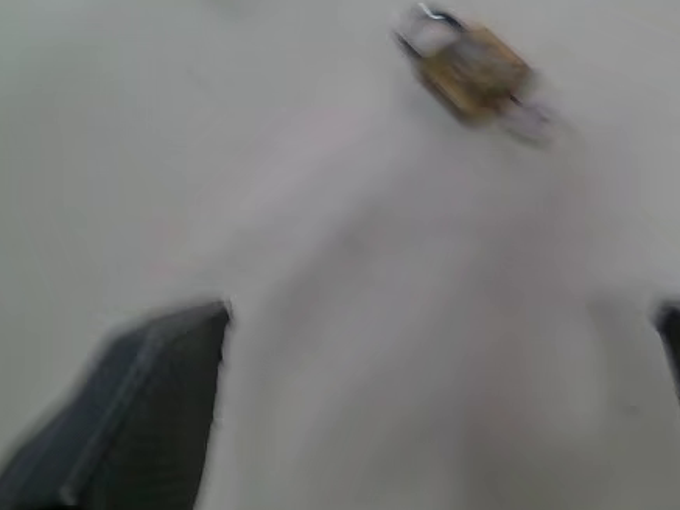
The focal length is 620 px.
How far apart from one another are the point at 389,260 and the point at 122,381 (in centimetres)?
8.5

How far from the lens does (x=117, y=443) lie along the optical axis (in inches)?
2.46

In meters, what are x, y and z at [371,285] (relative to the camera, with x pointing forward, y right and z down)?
(0.142, 0.007, 0.007)

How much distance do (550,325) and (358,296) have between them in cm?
4.3

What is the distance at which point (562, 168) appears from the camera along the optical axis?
14.6 centimetres

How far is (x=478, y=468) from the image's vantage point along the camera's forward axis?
115 mm

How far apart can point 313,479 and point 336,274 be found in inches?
1.90

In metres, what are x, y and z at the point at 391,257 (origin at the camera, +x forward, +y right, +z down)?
(0.145, 0.012, 0.001)

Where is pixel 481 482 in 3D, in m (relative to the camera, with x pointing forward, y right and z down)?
(0.113, 0.027, 0.043)

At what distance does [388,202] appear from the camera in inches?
6.00

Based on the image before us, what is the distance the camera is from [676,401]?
0.105 meters

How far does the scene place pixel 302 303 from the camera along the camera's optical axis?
0.141 metres

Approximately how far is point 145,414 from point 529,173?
0.111 m

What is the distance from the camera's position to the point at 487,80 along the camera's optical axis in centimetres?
15.7

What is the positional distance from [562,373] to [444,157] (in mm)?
63

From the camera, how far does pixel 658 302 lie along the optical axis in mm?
120

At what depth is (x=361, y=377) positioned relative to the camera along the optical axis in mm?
130

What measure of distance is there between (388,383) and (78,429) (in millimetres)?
75
